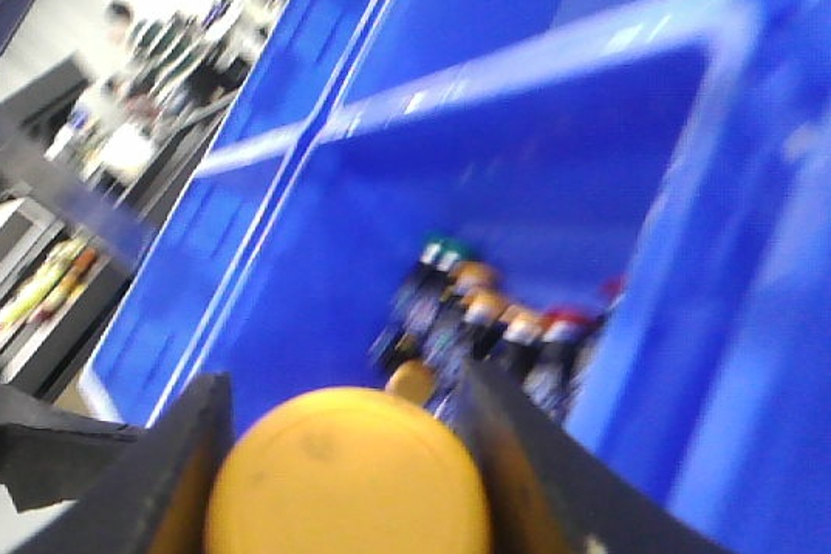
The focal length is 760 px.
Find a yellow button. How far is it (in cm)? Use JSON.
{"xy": [347, 502], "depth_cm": 8.1}
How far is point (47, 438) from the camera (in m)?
0.27
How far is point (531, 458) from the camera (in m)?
0.09
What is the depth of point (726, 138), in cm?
25.3
